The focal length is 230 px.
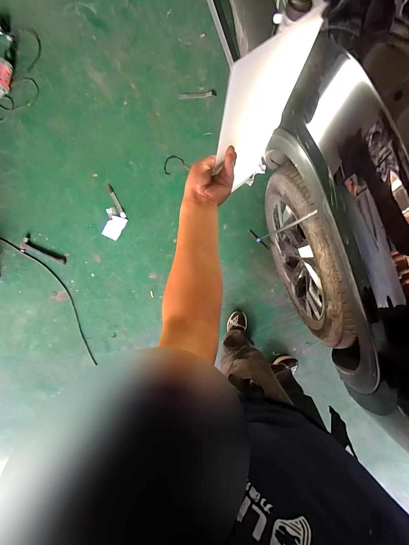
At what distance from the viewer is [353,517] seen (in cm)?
20.5

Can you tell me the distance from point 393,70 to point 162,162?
1271mm

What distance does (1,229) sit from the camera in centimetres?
160.4

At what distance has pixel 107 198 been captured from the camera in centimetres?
145.8

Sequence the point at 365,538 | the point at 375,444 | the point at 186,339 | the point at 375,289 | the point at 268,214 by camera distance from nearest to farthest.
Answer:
the point at 365,538 < the point at 186,339 < the point at 375,289 < the point at 268,214 < the point at 375,444

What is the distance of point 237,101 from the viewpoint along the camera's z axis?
0.353 meters

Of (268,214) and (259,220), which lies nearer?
(268,214)

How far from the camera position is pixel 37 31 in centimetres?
147.3

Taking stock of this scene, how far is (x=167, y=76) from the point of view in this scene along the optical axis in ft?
4.537

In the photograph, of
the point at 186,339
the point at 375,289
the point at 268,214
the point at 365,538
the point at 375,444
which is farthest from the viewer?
the point at 375,444

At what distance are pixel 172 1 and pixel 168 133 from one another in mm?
826

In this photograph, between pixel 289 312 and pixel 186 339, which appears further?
pixel 289 312

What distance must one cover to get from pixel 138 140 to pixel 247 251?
0.946 meters

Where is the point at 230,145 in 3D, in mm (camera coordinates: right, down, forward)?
(48, -235, 434)

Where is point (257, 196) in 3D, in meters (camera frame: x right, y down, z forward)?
(0.302, -0.437, 1.333)

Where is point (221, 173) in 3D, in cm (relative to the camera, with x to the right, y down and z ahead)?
(3.6, -20.4, 48.1)

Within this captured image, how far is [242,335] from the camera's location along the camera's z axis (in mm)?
1221

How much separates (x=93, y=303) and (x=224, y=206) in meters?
1.047

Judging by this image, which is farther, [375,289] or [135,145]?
[135,145]

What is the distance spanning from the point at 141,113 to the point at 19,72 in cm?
87.2

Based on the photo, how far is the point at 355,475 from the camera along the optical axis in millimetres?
279

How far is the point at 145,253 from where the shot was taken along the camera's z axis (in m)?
1.460

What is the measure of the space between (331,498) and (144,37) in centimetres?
207.0
